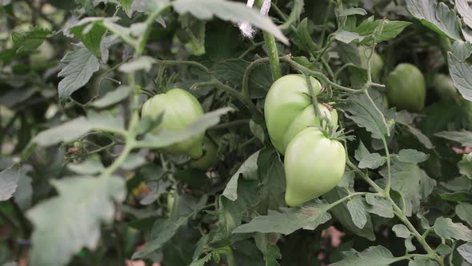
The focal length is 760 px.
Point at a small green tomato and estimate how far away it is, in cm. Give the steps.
Position in the image: (177, 118)
Edges: (162, 94), (199, 156)
Apparent span = sqrt((199 - 162)^2 + (156 - 94)^2) = 72 px
Actual span ≈ 8.1 cm
Distance = focal length * actual span / apparent span = 760 * 8.1 / 72 = 85.5 cm
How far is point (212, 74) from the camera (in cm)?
95.6
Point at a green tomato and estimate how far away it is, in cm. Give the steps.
Position in the image: (312, 166)
Edges: (293, 206), (325, 136)
Apparent span = sqrt((325 - 293)^2 + (206 - 136)^2) = 77 px
Actual span ≈ 7.9 cm
Distance = focal length * actual span / apparent span = 760 * 7.9 / 77 = 78.0 cm
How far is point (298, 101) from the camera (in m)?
0.827
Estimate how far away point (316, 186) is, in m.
0.793
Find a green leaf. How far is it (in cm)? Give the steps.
Position in the image: (290, 219)
Edges: (233, 231), (330, 207)
Apparent span = sqrt((330 - 233)^2 + (231 - 207)^2) = 100 px
Actual span ≈ 10.9 cm
Distance = focal length * actual span / apparent span = 760 * 10.9 / 100 = 82.8 cm
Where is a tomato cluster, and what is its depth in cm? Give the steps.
Position in the image: (302, 139)
Edges: (286, 76), (317, 196)
Apparent span = sqrt((317 - 286)^2 + (196 - 76)^2) = 124 px
Actual span ≈ 13.0 cm
Distance = focal length * actual span / apparent span = 760 * 13.0 / 124 = 79.7 cm
